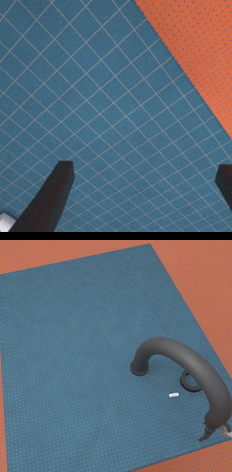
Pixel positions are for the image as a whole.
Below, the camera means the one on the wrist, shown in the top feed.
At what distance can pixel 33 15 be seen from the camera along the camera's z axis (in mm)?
127

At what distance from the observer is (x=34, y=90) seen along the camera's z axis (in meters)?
0.150

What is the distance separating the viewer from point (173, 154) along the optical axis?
0.168 meters

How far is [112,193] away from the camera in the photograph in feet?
0.639

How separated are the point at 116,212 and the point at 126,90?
0.142 metres

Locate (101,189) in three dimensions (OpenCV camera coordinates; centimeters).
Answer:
(-1.4, 7.5, 19.3)

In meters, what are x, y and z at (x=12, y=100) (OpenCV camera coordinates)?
(-0.083, -0.012, 0.156)

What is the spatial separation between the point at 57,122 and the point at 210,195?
6.65 inches

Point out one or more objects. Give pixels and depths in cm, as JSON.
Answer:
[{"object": "plug", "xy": [4, 222], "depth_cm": 21.0}]

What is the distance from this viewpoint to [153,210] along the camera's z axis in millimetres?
203

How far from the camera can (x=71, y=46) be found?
0.438 feet

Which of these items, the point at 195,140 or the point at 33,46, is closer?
the point at 33,46

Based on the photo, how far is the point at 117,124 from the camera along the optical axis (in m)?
0.158

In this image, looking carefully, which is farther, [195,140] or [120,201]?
[120,201]

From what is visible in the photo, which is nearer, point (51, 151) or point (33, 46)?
point (33, 46)

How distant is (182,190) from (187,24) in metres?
0.868

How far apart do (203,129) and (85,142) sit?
103 millimetres

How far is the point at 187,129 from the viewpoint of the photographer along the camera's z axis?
0.155m
